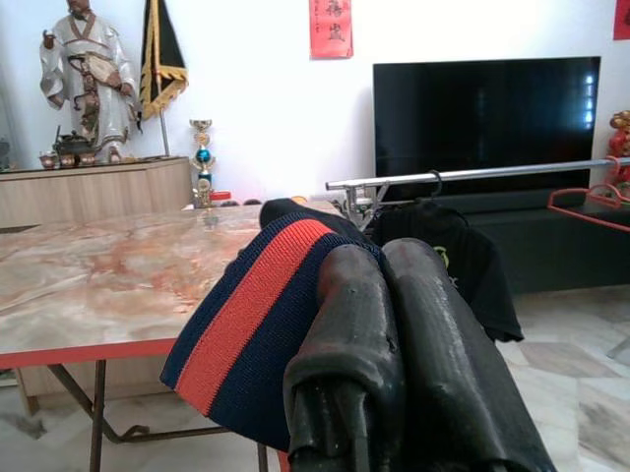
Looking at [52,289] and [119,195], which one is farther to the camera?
[119,195]

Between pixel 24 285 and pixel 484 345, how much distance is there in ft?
2.699

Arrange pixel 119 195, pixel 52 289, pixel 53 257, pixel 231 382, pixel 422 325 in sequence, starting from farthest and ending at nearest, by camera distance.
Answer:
pixel 119 195 → pixel 53 257 → pixel 52 289 → pixel 231 382 → pixel 422 325

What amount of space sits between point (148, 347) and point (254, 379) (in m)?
0.464

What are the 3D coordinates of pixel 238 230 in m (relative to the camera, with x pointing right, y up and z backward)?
(-0.192, 0.002, -0.985)

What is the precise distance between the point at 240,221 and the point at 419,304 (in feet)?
3.370

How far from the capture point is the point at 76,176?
1.218 meters

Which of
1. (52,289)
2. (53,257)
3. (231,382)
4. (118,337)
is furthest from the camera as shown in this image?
(53,257)

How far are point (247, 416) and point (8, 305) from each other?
2.257ft

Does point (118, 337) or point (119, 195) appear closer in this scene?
point (118, 337)

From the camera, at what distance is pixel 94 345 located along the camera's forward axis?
0.497 metres

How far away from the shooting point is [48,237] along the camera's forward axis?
1016 millimetres

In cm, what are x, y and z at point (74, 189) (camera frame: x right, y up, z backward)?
(-74.9, 13.0, -122.4)

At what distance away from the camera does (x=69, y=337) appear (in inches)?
20.21

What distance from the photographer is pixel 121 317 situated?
0.556m

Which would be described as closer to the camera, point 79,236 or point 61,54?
point 79,236

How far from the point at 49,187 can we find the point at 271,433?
1.394m

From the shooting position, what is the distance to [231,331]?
10.2 centimetres

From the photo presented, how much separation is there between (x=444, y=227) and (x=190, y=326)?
968mm

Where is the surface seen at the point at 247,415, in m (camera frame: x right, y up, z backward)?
(-0.017, -0.045, -0.097)

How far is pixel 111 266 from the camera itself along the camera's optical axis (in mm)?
764

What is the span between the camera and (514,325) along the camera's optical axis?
95.8cm

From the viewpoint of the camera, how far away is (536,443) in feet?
0.205
